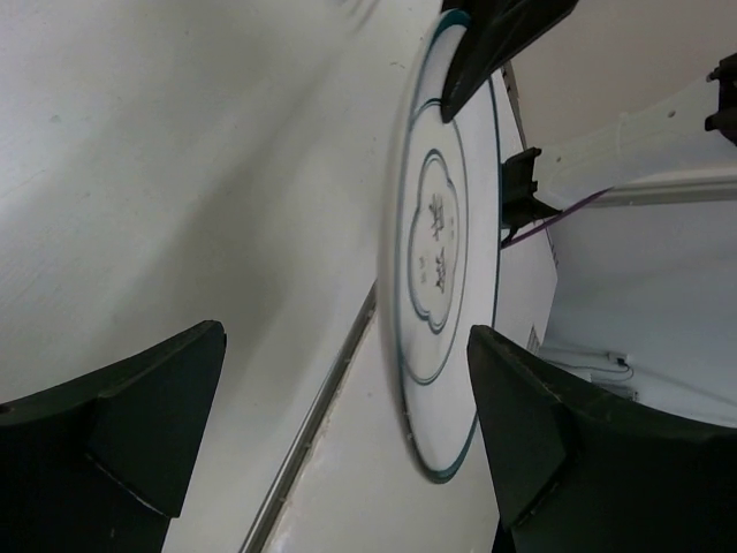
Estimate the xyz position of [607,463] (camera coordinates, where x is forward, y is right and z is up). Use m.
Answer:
(0.064, 0.035, -0.026)

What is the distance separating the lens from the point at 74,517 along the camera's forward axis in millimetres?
76

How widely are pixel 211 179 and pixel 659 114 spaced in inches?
15.74

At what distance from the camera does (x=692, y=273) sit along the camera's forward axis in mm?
1037

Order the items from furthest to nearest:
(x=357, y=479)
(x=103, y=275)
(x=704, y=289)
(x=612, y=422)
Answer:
(x=704, y=289)
(x=357, y=479)
(x=103, y=275)
(x=612, y=422)

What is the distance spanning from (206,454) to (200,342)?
250mm

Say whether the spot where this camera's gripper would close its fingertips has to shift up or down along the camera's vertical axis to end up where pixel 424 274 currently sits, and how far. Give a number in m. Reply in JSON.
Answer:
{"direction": "up", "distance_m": 0.019}

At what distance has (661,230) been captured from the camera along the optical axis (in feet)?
3.078

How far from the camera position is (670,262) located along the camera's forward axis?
102.3cm

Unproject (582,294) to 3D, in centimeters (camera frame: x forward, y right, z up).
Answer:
(128.8, 63.6, -3.8)

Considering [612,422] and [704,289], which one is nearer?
[612,422]

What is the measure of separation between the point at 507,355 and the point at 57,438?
94 mm

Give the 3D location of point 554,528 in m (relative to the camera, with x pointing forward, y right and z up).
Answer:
(0.082, 0.036, -0.045)

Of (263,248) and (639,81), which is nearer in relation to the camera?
(263,248)

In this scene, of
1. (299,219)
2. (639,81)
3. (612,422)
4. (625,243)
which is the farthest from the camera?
(625,243)

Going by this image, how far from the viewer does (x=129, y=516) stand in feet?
0.302

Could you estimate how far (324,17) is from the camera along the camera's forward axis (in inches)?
16.95

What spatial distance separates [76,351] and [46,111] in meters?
0.139

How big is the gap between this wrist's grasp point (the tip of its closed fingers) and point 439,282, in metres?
0.061

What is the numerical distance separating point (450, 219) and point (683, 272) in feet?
3.621

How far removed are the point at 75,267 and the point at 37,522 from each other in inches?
9.21

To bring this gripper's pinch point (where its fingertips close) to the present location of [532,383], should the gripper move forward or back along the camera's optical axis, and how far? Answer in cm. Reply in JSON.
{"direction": "back", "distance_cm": 5.7}

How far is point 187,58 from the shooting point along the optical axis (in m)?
0.318

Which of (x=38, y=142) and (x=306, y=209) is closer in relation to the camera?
(x=38, y=142)

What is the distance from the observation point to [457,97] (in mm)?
183

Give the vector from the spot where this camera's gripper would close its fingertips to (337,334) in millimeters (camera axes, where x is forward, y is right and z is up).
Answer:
(311, -17, -38)

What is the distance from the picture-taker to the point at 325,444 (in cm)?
44.1
